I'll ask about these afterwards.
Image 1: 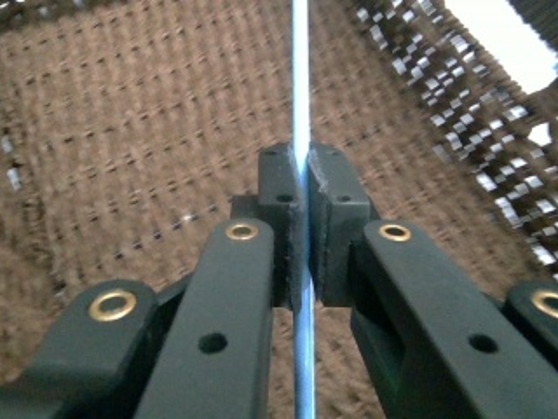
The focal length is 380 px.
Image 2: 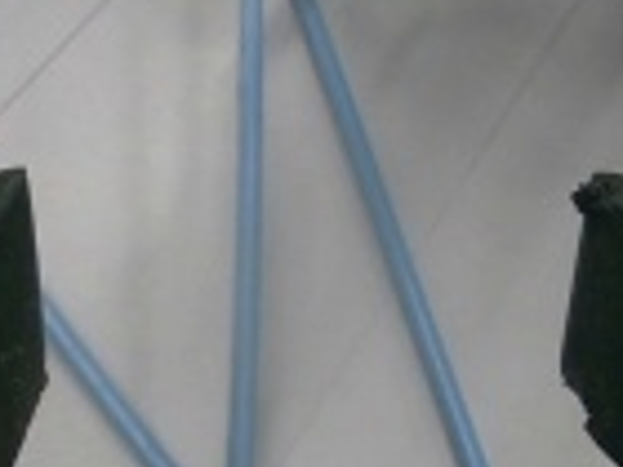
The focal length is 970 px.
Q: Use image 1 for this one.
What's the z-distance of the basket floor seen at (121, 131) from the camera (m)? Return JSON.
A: {"answer_m": 0.219}
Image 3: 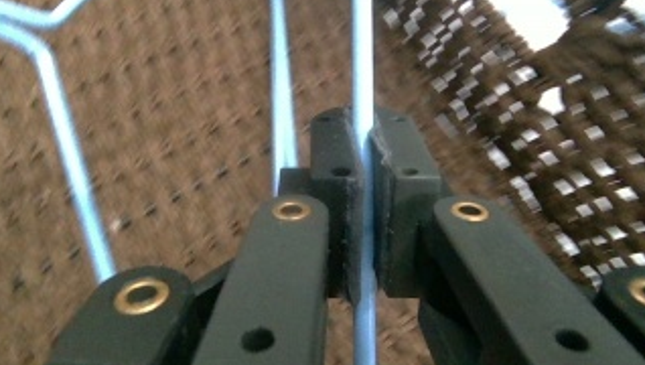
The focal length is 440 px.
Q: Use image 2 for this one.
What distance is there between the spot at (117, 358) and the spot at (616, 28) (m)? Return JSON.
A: {"answer_m": 0.149}
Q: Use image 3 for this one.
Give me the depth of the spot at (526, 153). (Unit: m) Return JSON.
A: {"answer_m": 0.204}
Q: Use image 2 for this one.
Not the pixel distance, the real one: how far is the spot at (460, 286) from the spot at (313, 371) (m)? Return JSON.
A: {"answer_m": 0.038}
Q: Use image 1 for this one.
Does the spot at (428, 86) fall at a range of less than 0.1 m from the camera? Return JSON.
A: {"answer": false}
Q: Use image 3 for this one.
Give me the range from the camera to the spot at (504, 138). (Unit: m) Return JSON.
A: {"answer_m": 0.212}
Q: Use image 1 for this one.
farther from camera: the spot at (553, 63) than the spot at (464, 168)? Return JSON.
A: {"answer": false}
